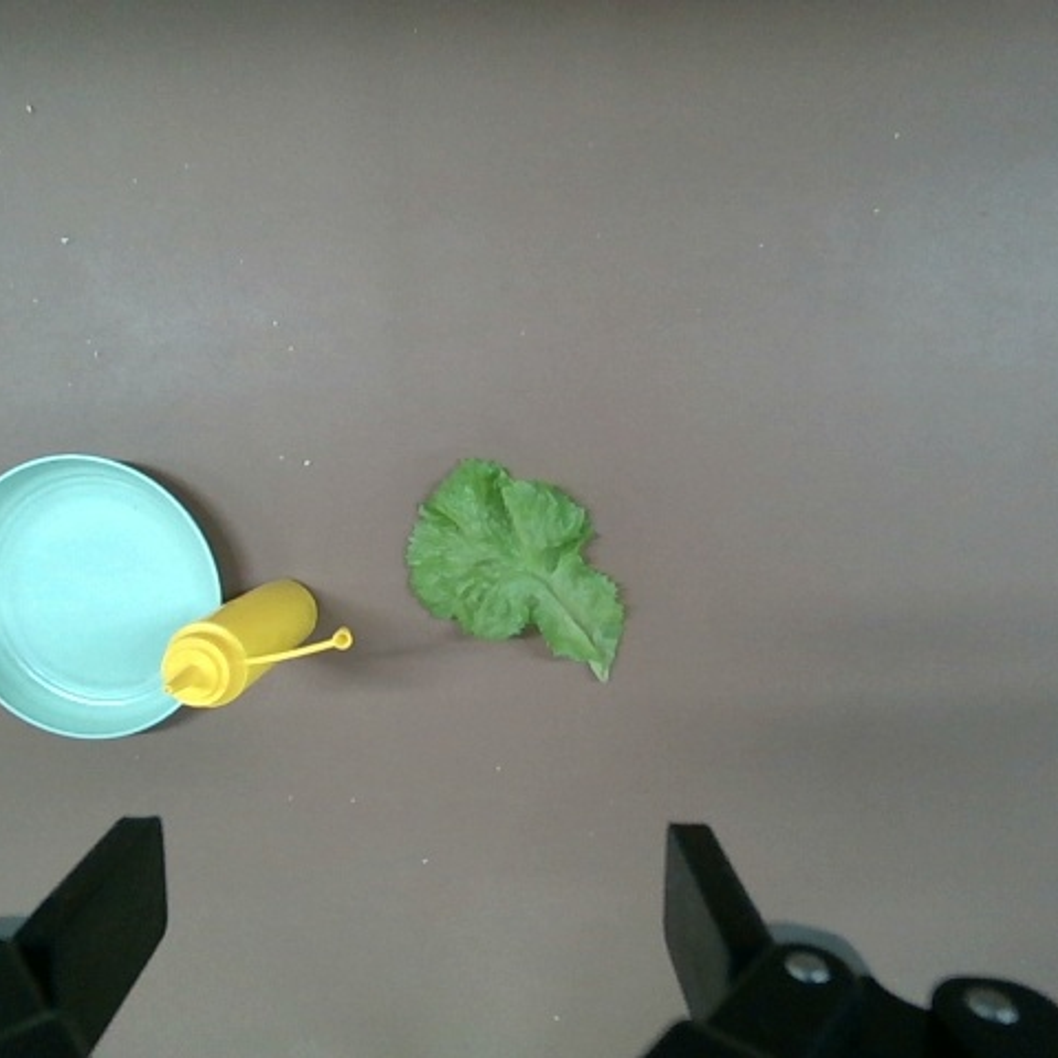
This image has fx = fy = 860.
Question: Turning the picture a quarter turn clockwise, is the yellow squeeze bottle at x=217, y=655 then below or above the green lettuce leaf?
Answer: above

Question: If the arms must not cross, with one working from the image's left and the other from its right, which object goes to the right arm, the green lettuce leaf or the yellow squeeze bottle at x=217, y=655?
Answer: the green lettuce leaf

